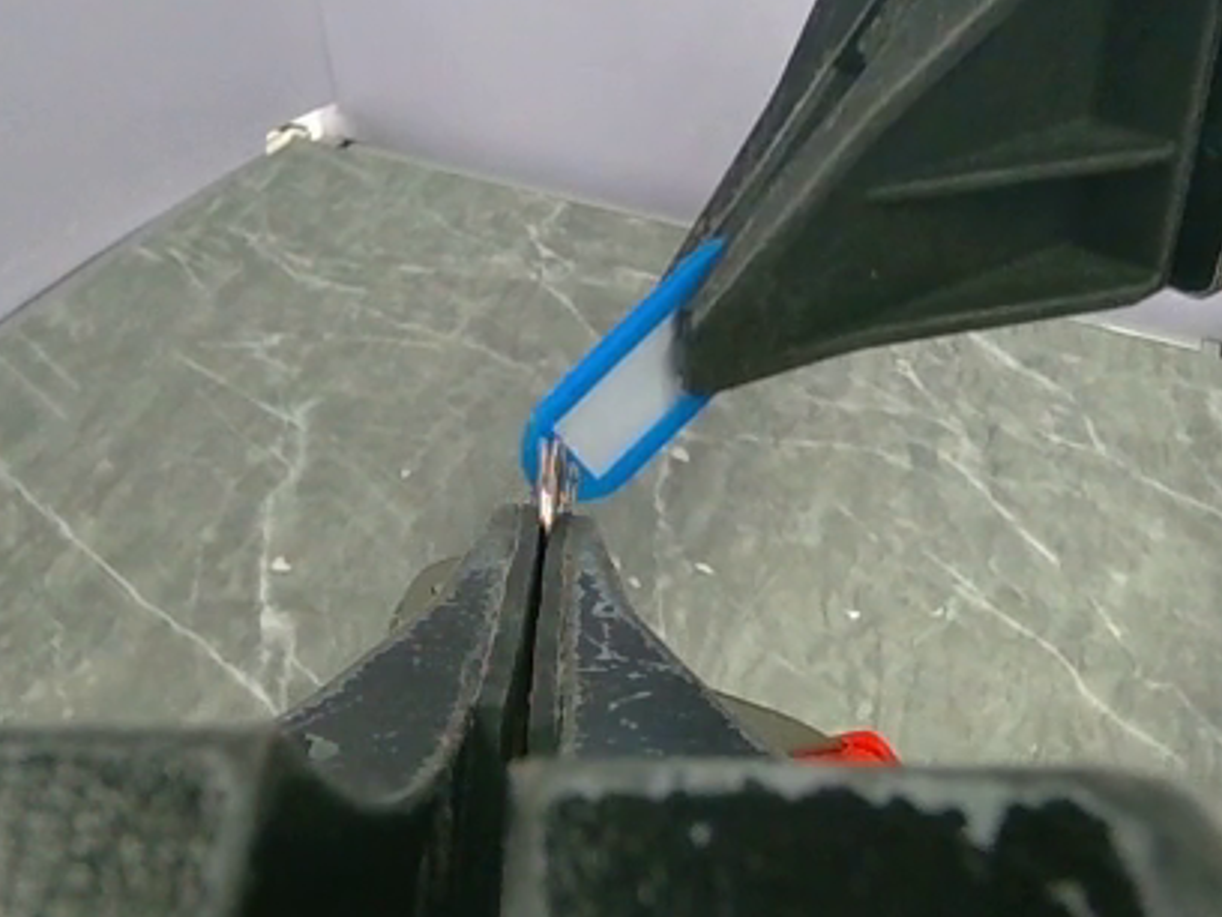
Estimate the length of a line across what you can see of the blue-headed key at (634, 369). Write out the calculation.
Actual span ≈ 1.9 cm
Edges: (602, 337), (687, 422)
Span in pixels = √((687 - 602)² + (422 - 337)²) = 120 px
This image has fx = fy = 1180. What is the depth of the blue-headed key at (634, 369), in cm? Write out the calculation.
Depth = focal length × actual span / span in pixels = 1180 × 1.9 / 120 = 18.7 cm
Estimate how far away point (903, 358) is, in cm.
63.4
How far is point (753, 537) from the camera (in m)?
0.53
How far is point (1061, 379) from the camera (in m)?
0.62
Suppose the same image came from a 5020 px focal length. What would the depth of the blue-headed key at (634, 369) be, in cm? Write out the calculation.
Depth = focal length × actual span / span in pixels = 5020 × 1.9 / 120 = 79.5 cm
